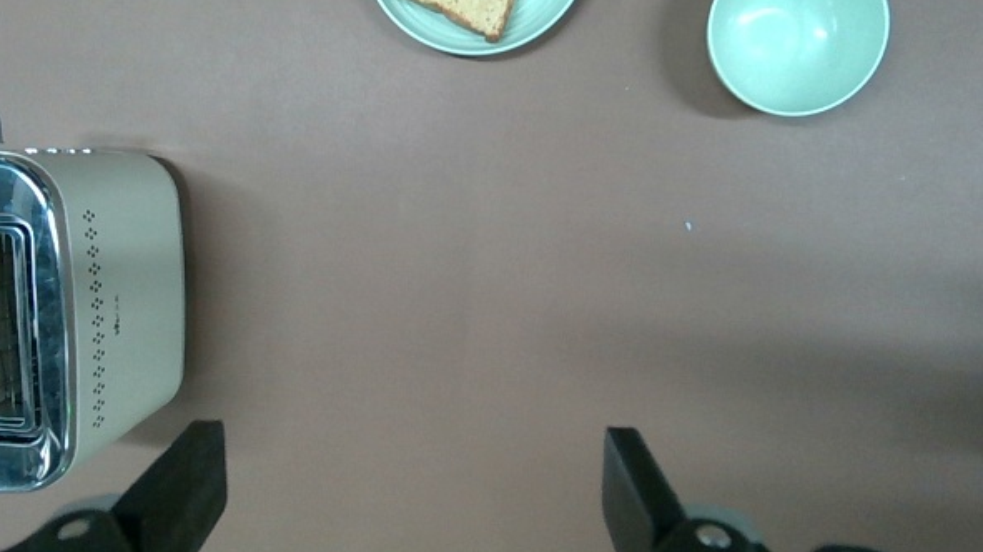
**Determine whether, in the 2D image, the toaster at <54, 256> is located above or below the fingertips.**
Above.

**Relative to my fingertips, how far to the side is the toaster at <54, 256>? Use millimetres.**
274 mm left.

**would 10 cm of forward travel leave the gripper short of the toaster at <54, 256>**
Yes.

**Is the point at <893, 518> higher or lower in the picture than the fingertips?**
Lower.

